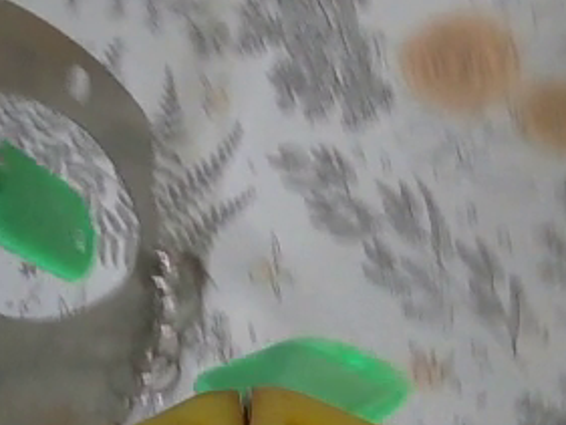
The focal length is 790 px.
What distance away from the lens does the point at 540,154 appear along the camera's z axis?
0.27m

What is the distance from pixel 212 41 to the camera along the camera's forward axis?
31.6cm

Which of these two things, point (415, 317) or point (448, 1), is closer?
point (415, 317)

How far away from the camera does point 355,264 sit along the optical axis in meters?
0.27

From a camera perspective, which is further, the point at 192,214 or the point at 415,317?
the point at 192,214

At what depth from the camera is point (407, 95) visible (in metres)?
0.29

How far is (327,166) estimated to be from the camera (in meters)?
0.28

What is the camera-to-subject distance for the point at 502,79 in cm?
28.1

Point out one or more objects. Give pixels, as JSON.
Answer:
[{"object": "green key", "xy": [309, 377]}]

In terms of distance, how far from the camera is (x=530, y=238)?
0.26 m

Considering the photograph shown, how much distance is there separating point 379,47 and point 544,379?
0.13 m

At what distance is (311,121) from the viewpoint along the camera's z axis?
293 millimetres

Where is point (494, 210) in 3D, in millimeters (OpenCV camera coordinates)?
(69, -1, 265)

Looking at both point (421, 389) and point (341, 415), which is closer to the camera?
point (341, 415)

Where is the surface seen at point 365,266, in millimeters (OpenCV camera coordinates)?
(27, 18, 268)

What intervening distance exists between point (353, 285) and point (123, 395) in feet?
0.27

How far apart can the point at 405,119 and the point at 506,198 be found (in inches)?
1.78

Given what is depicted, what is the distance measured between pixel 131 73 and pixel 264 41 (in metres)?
0.06
